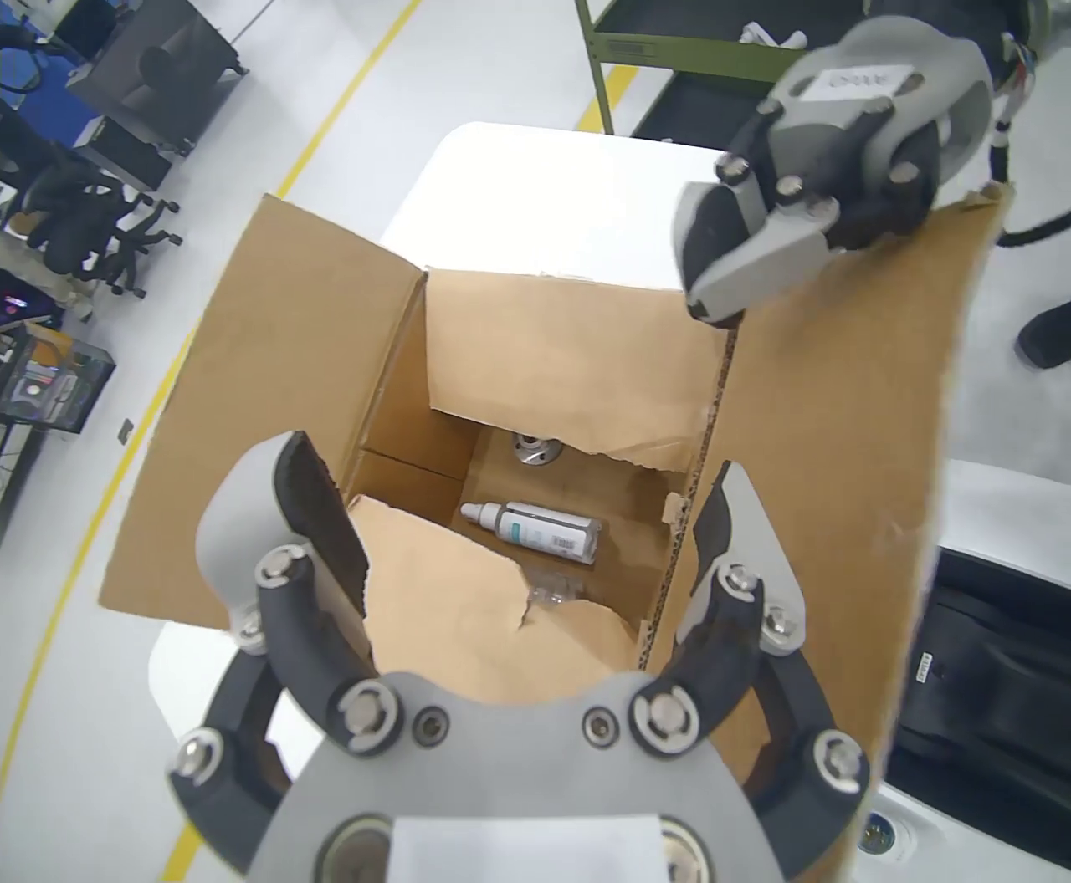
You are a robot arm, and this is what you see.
[request] How wide does the hand have to open to take the white bottle? Tell me briefly.
[reply] That'd be about 4.0 cm.
[request] How far is the green metal cart from me, looking through this camera? Tell me briefly.
[reply] 68.1 cm or so.
[request] The white bottle seen at column 535, row 528 and the green metal cart seen at column 668, row 42: distance? Tell me briefly.
[reply] Best guess: 91.2 cm.
